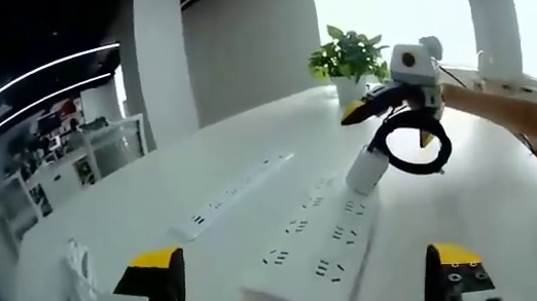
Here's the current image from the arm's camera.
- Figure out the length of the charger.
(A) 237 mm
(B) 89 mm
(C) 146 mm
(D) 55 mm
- (D) 55 mm
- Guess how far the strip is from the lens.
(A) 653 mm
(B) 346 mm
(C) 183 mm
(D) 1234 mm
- (C) 183 mm
